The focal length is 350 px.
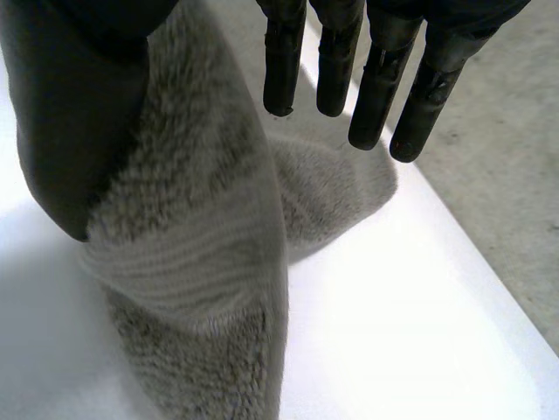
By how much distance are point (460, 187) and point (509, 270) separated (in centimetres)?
15.5

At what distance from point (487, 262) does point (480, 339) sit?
0.193 meters

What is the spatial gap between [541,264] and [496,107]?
25.5 centimetres

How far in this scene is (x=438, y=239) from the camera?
492 millimetres

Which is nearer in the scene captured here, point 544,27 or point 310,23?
point 544,27

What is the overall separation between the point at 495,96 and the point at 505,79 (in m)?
0.026

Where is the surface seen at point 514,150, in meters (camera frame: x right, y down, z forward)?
(0.366, -0.088, 0.523)

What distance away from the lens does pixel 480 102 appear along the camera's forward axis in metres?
0.537

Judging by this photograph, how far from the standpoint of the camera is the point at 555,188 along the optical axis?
1.652 feet

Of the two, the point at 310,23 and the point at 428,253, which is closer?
the point at 428,253

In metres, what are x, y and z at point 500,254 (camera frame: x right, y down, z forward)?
(0.367, 0.077, 0.560)

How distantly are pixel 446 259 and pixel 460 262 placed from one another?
0.041 metres

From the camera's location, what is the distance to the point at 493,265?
56.7cm

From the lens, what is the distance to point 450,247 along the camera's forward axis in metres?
0.505

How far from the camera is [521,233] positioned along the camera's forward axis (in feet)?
1.765

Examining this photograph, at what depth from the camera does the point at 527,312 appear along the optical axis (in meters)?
0.553

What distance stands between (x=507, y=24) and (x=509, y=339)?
451 mm

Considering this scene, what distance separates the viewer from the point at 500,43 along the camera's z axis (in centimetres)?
50.9

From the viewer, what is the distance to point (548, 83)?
0.486 m

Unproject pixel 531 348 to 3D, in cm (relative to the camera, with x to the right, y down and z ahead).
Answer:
(37.2, 20.6, 49.8)
